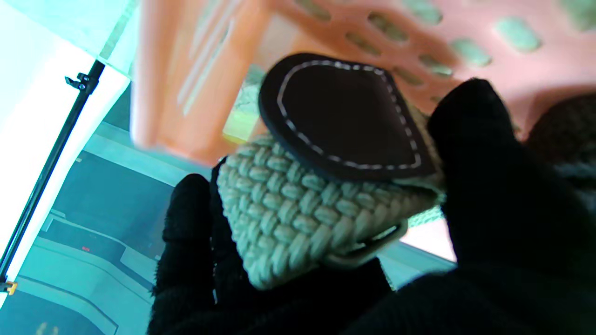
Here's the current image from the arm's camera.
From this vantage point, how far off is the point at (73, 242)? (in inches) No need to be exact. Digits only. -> 20
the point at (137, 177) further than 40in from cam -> No
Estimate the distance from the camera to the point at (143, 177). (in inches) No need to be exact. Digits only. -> 21
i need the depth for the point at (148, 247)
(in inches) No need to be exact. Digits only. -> 20
